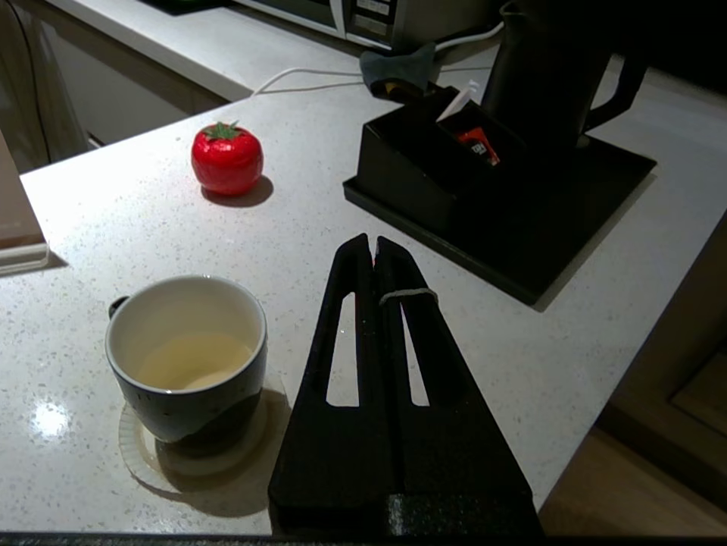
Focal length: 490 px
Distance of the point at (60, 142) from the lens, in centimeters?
Looks like 151.5 centimeters.
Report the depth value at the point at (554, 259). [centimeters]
The point at (554, 259) sits about 50.5 centimeters away.
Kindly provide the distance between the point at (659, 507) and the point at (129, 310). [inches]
~52.3 inches
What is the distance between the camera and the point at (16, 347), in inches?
14.4 inches or so.
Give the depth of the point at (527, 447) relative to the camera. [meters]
Estimated at 0.363 meters.
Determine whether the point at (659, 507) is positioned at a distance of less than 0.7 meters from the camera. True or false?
false
